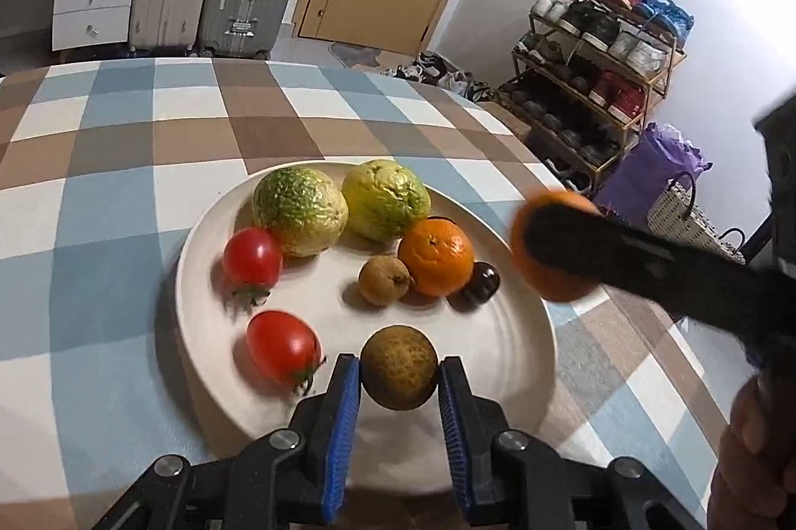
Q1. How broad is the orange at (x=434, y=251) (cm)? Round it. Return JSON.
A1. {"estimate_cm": 4}

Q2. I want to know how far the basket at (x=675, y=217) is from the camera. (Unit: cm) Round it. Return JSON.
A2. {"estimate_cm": 87}

